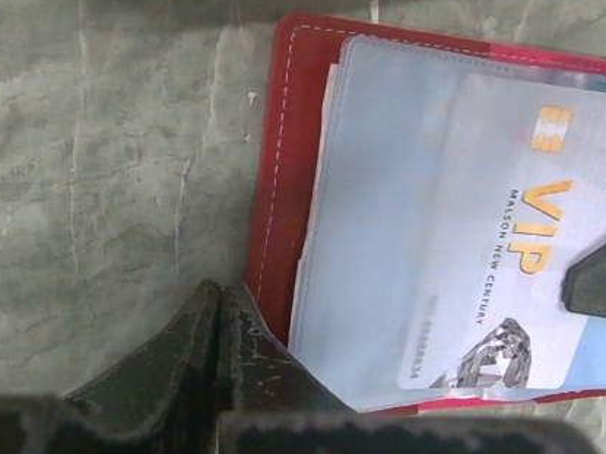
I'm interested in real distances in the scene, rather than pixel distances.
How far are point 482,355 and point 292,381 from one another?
106 mm

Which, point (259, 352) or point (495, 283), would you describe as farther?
point (495, 283)

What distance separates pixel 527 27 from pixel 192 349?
4.93 inches

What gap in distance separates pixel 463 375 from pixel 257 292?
0.215ft

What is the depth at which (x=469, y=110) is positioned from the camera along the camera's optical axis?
0.155 m

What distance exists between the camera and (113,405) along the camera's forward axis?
7.5cm

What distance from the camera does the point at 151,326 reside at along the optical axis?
0.483ft

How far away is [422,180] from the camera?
0.156m

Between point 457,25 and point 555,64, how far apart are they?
0.029 metres

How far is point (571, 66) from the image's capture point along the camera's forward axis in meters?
0.170

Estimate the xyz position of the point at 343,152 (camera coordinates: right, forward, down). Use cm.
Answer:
(0.9, 14.7, -1.7)

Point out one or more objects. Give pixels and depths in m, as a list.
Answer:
- card holder (288, 156): 0.146 m
- pale VIP card (522, 244): 0.172 m

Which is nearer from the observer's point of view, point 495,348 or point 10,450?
point 10,450

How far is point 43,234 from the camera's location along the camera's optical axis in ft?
0.430

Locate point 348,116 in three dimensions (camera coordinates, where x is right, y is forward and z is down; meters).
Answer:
(0.010, 0.144, -0.025)

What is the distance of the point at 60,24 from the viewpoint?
12.1cm

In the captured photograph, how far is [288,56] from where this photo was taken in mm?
141

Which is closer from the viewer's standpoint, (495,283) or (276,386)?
(276,386)
